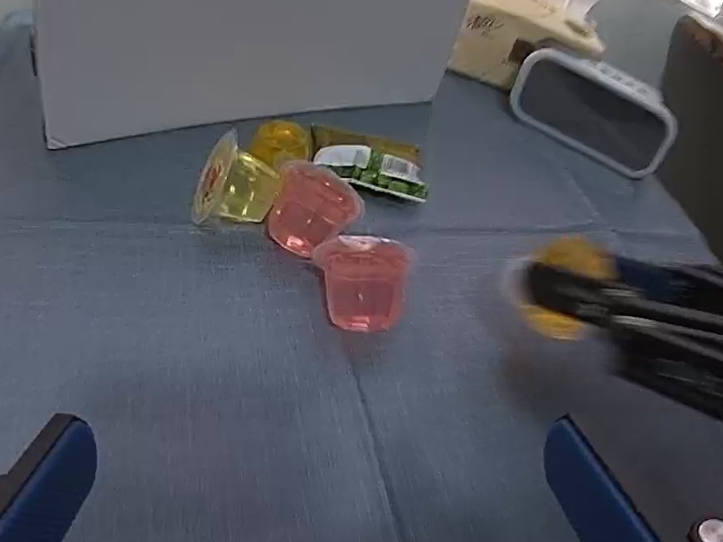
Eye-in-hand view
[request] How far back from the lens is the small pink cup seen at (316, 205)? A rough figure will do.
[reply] Approx. 26 cm.
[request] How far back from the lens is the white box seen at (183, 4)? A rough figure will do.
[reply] Approx. 26 cm.
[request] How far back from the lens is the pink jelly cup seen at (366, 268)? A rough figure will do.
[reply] Approx. 23 cm.
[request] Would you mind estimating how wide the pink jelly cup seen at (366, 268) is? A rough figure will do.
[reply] Approx. 4 cm.
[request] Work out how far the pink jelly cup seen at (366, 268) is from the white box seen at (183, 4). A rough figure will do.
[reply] Approx. 17 cm.
